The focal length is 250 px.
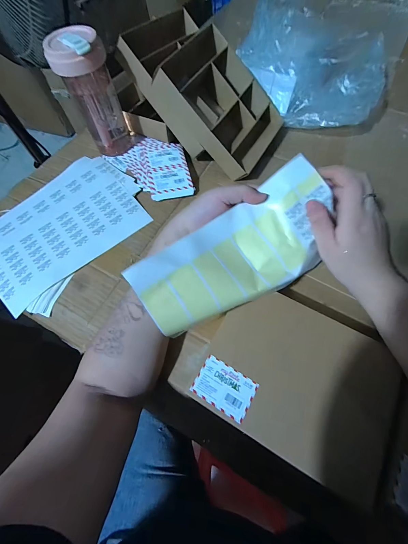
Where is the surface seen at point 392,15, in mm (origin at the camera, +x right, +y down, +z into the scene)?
(524, -714, 706)

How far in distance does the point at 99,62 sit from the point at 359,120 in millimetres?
445

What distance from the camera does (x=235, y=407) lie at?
0.273 metres

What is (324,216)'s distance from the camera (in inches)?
11.40

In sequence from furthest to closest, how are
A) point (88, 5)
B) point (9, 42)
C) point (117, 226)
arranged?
point (88, 5)
point (9, 42)
point (117, 226)

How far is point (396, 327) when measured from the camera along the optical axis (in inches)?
10.58

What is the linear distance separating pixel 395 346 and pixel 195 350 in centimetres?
22.9

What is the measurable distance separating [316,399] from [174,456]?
25.7cm

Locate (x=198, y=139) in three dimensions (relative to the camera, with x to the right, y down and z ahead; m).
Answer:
(-0.009, -0.232, 0.443)

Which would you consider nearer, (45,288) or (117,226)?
(45,288)

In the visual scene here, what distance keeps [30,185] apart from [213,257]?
1.406 ft

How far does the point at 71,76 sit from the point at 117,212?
0.206 m

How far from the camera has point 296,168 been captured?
308mm

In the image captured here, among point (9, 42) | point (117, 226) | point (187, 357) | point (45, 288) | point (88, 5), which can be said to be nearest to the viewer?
point (187, 357)

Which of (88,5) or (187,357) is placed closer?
(187,357)

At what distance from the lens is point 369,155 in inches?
19.60

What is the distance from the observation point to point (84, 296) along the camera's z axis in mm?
385

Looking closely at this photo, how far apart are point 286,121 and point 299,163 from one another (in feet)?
0.884

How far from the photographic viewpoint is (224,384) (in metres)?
0.283

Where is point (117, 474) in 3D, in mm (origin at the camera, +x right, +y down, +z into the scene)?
(-85, 199, 250)

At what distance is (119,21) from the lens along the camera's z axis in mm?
1228

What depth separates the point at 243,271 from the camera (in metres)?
0.297

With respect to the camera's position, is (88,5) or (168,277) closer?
(168,277)
